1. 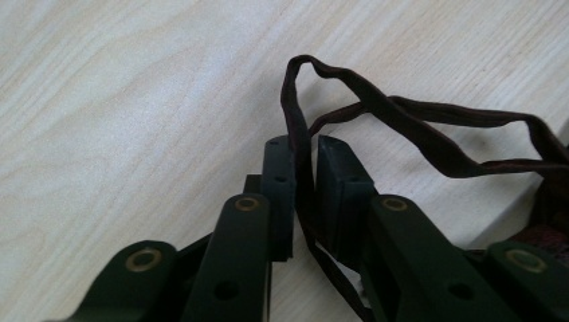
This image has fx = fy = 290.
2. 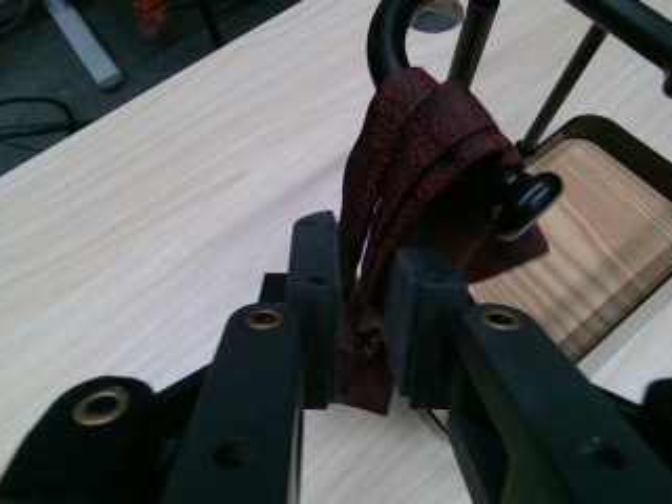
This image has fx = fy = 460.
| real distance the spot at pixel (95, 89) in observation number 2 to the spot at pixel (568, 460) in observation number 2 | 1443mm |
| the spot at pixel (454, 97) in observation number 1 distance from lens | 115mm |
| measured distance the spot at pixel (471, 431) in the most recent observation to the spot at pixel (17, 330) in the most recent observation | 290mm |
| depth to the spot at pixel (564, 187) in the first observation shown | 109mm |
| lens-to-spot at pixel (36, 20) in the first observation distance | 114mm |
